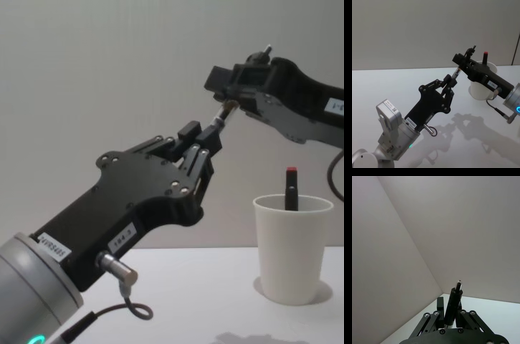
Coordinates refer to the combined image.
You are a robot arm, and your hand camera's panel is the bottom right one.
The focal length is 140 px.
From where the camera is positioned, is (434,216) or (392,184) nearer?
(434,216)

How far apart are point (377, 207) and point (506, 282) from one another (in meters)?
0.671

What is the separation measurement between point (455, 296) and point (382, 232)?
0.656m

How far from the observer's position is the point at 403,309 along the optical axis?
0.744 m

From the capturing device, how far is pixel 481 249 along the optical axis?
1.461ft

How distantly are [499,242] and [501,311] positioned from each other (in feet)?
0.804

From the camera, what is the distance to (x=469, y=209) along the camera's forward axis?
40.5 centimetres

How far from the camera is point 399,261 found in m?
0.738

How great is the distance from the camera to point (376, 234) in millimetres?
694

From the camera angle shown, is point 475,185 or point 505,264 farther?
point 505,264

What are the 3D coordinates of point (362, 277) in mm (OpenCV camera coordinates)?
(-345, 84, 663)

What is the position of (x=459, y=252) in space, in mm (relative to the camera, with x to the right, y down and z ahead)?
(93, -28, 542)

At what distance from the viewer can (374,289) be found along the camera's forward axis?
2.252 feet

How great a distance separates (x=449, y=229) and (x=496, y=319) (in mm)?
353

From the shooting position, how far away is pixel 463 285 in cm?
64.3

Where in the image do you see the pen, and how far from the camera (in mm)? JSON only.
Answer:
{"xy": [453, 298], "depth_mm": 142}

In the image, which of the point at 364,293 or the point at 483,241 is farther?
the point at 364,293

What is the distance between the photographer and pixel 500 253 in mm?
400
